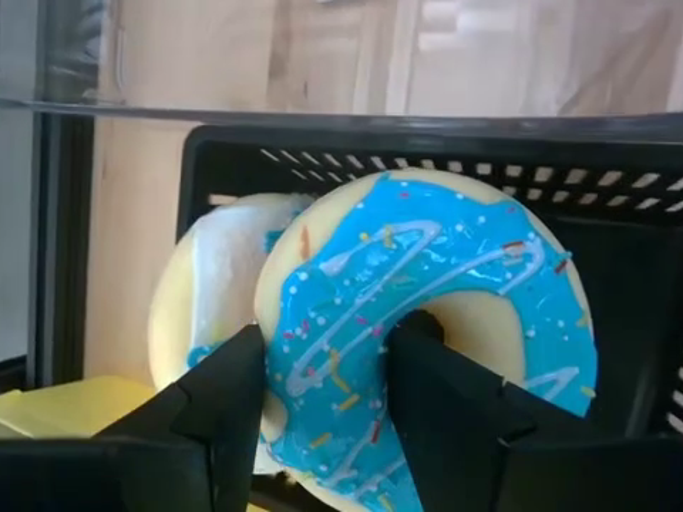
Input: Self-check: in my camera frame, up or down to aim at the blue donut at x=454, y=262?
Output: Up
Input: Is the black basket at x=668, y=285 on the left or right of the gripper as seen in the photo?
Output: Right
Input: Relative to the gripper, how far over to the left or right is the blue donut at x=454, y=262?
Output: Right: 2.4 cm
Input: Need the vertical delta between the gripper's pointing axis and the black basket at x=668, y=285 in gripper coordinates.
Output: Up: 0.3 cm
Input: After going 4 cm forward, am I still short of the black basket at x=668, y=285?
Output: No
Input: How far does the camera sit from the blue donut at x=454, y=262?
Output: About 9.2 cm
